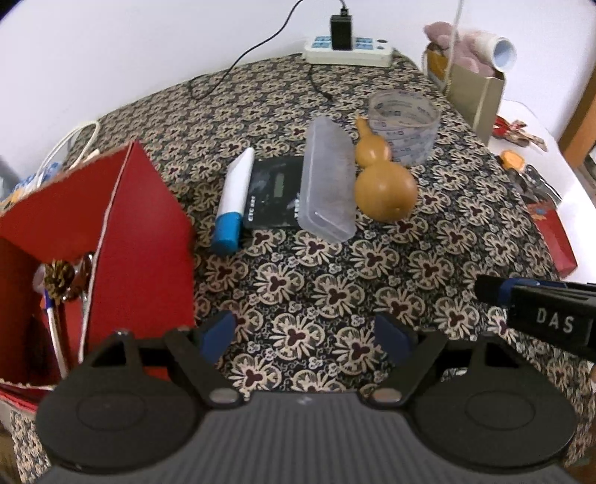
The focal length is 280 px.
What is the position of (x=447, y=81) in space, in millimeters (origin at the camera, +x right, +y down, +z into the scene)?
(238, -282, 366)

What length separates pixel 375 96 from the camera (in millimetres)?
285

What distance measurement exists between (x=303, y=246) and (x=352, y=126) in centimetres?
19.1

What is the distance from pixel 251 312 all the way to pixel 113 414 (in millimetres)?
190

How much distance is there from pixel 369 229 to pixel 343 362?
0.415 ft

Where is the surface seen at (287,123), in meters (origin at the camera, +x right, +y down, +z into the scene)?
(-0.027, -0.169, 0.353)

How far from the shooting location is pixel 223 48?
44.1 cm

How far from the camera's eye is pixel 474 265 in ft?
0.759

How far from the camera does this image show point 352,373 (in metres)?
0.199

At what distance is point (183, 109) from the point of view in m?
0.415

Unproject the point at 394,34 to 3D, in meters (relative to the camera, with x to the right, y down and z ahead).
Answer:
(0.192, -0.470, 0.457)

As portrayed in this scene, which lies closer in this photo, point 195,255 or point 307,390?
point 307,390

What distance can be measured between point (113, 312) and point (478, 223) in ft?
1.053

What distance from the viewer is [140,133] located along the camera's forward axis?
0.396m

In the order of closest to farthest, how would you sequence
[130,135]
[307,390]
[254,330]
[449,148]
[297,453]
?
[297,453] → [307,390] → [254,330] → [449,148] → [130,135]

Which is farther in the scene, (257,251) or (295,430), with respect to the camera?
(257,251)

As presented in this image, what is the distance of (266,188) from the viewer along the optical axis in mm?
268

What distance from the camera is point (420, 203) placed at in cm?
27.1

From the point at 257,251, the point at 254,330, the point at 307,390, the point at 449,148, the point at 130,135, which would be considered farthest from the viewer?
the point at 130,135

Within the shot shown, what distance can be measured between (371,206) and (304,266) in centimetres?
7.9

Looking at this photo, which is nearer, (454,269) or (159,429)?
(159,429)

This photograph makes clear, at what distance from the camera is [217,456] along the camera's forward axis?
0.127 ft

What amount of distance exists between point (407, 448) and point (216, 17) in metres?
0.624
